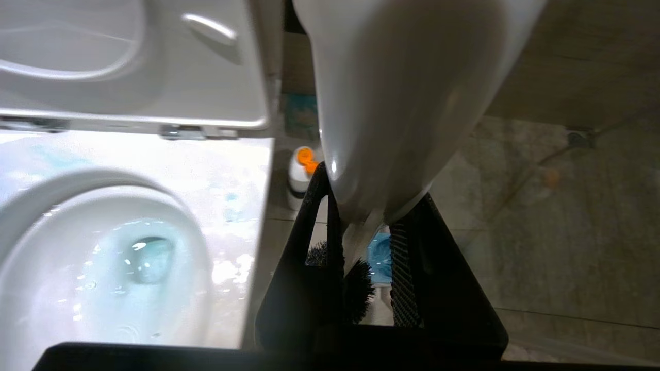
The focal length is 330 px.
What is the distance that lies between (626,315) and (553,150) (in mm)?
481

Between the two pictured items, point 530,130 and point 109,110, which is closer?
point 109,110

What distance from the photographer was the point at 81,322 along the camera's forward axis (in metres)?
0.487

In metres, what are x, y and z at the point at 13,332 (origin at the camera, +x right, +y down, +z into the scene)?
(-0.416, 0.193, 0.427)

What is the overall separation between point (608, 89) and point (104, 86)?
109.8 centimetres

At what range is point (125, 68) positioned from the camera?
30.9 centimetres

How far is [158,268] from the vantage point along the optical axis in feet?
1.885

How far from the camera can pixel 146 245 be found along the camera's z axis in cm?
57.6

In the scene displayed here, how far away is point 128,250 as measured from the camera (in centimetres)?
55.8

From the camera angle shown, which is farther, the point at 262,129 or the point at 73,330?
the point at 73,330

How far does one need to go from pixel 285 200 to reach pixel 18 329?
0.536 m

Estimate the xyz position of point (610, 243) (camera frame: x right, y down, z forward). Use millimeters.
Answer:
(782, 166, 932)

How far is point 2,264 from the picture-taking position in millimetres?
423

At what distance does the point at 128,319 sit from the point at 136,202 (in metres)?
0.191

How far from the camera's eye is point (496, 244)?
88.4 cm

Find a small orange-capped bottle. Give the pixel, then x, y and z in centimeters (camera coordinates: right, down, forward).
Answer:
(300, 169), at (-6.1, -2.9, 62.9)

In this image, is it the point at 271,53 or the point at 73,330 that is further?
the point at 73,330

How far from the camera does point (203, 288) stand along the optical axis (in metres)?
0.495
